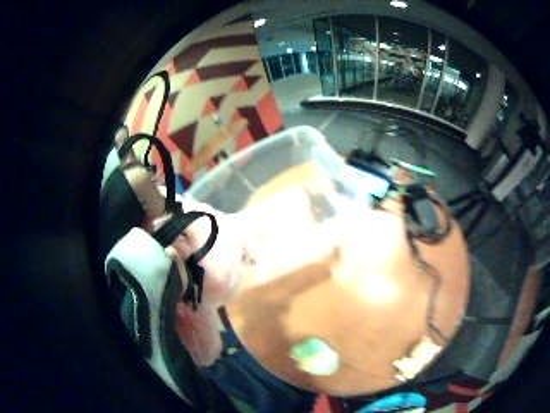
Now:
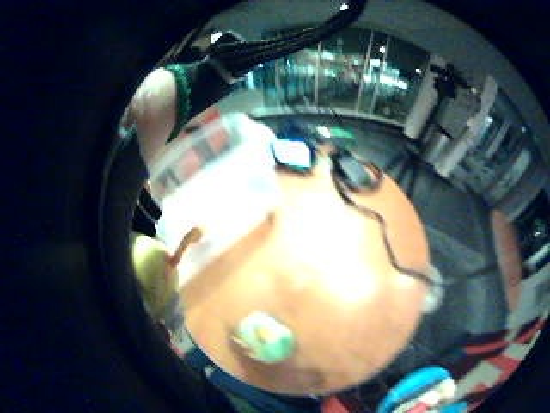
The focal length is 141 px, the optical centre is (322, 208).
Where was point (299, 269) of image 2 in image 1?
[354, 306]
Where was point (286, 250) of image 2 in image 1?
[346, 287]
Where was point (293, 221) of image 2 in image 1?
[357, 259]
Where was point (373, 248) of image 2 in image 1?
[420, 298]
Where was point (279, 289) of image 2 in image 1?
[331, 319]
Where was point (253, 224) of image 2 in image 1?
[317, 255]
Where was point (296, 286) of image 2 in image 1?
[347, 319]
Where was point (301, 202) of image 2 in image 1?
[368, 239]
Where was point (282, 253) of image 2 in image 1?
[342, 289]
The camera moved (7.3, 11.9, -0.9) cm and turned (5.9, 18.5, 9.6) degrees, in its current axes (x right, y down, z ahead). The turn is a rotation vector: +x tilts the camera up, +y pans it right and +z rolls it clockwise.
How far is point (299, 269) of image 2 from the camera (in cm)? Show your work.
Match in image 1: (354, 306)
Lens distortion: too large to triangulate
Estimated depth: about 26.8 cm
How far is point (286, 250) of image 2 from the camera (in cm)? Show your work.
Match in image 1: (346, 287)
Lens distortion: too large to triangulate
Estimated depth: about 28.9 cm
